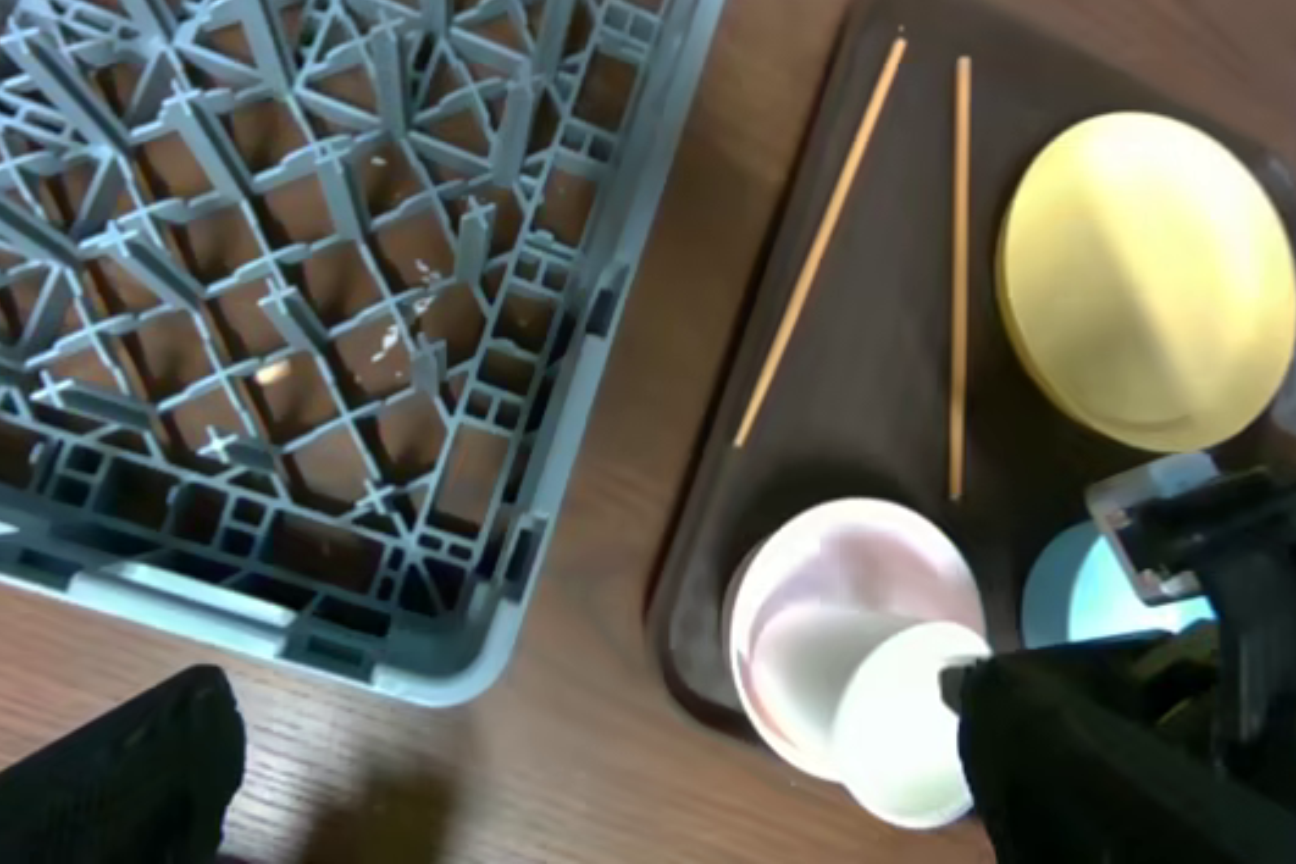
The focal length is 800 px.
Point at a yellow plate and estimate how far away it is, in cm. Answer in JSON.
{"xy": [1148, 264], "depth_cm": 43.7}
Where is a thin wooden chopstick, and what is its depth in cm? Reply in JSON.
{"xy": [896, 47], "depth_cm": 42.1}
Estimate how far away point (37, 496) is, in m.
0.310
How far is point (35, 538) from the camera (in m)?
0.263
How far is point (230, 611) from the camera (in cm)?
25.8
